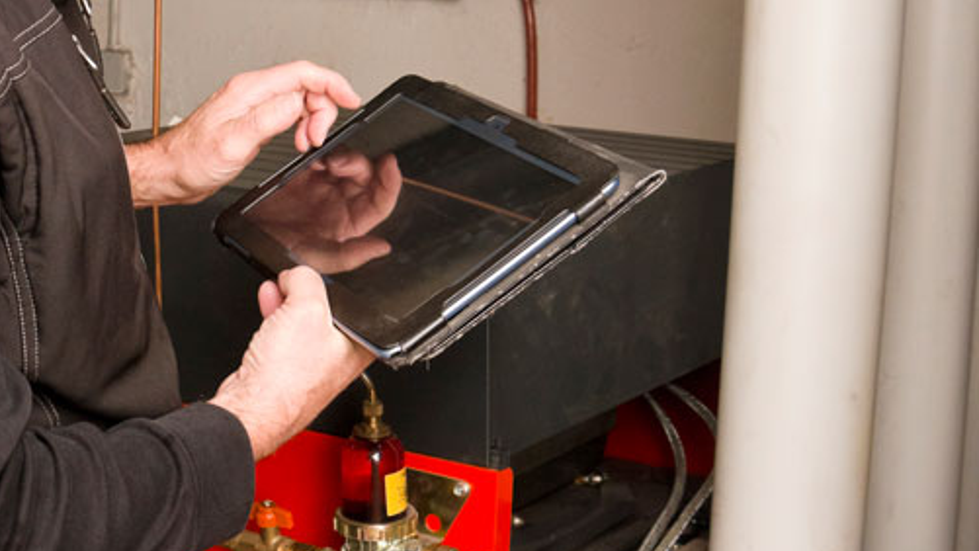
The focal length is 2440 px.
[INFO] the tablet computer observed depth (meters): 1.64
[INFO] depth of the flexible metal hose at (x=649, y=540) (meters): 1.98
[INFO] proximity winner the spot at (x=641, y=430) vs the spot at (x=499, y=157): spot at (x=499, y=157)
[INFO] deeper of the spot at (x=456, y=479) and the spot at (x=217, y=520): spot at (x=456, y=479)
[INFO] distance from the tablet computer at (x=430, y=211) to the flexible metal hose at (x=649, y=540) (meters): 0.44
